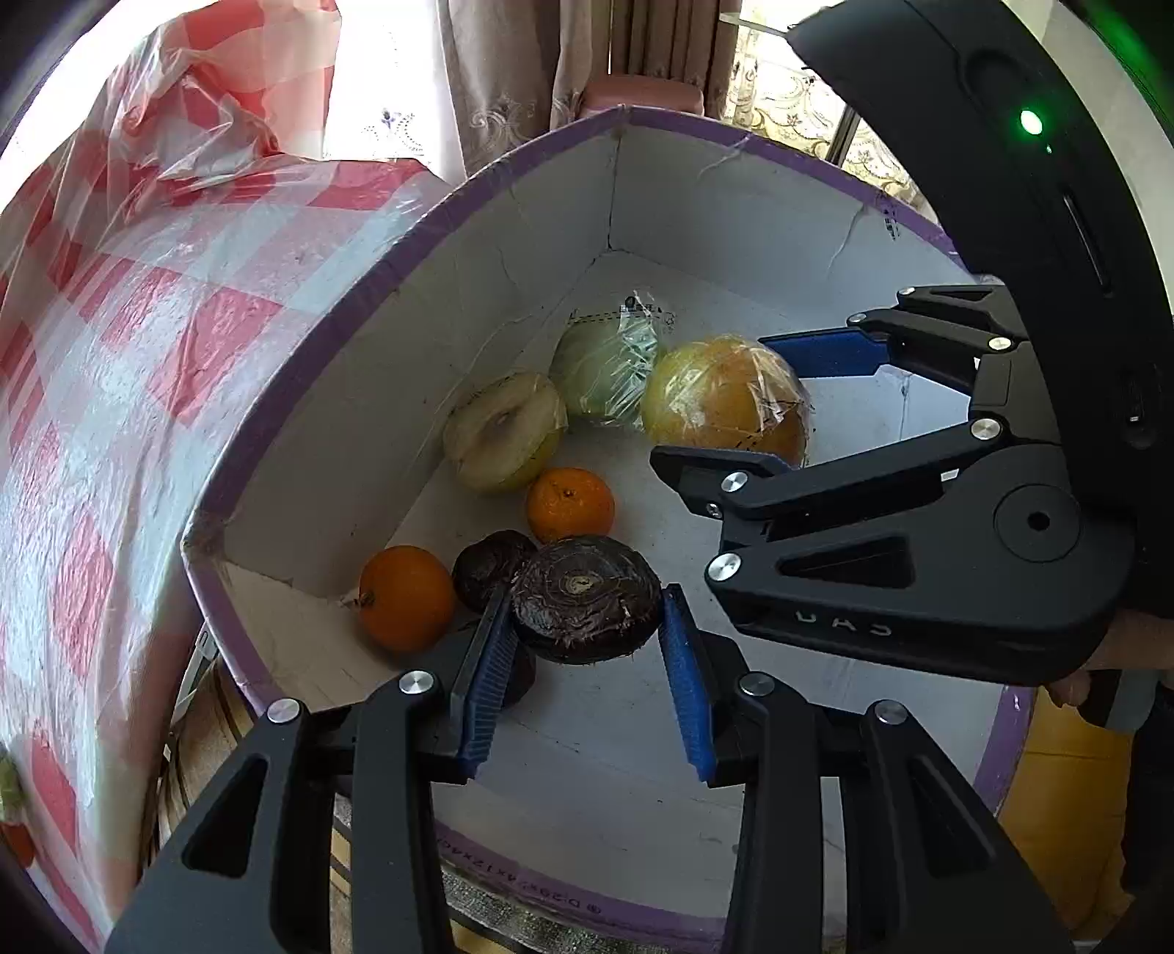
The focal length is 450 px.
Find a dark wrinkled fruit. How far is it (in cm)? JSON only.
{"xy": [585, 597], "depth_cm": 10.9}
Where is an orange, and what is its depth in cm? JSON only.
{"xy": [569, 501], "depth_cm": 18.3}
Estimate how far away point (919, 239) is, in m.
0.179
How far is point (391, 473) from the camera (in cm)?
18.5
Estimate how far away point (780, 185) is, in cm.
20.4
